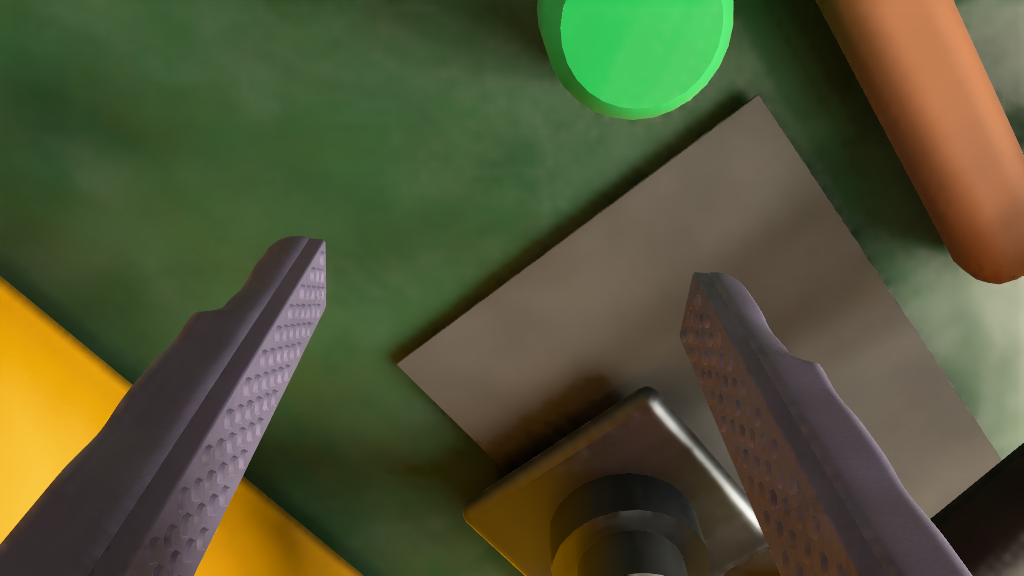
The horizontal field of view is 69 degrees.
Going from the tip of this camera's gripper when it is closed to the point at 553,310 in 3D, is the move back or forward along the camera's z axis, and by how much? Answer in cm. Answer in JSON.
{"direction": "forward", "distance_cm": 3.7}

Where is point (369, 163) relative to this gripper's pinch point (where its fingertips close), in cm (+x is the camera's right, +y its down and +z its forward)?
(-3.6, -3.2, 2.4)

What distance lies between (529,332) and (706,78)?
0.089m

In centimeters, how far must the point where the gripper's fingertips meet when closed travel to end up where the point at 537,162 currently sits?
4.1

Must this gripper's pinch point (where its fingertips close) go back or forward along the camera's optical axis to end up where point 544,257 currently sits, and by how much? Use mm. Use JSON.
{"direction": "forward", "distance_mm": 30}

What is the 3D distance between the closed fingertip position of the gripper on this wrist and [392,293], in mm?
51

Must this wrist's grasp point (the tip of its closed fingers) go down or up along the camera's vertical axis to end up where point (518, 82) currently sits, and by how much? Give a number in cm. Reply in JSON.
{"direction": "up", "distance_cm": 5.1}

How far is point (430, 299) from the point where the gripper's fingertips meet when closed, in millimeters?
46

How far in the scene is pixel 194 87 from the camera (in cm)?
18.4

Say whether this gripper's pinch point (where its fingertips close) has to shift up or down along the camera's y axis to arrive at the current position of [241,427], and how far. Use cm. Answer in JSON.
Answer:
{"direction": "down", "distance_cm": 2.1}

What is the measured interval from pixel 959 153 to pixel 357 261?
0.149 m

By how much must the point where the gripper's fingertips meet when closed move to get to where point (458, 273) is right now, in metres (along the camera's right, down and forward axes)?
(-0.014, -0.004, 0.037)

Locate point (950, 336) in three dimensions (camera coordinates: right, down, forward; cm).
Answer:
(12.5, 1.4, 21.4)

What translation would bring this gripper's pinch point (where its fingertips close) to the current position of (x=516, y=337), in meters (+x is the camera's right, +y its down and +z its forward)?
(0.002, 0.014, 0.041)

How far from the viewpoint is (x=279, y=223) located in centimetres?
19.9

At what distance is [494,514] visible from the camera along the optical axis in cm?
21.8

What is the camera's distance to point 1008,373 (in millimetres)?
219

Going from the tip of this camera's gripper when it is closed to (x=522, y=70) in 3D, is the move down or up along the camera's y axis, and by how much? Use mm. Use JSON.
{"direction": "up", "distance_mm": 53}

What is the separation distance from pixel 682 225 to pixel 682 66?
0.061 m

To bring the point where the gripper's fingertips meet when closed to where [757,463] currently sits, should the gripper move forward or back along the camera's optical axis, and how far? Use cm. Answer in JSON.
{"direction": "back", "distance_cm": 4.9}
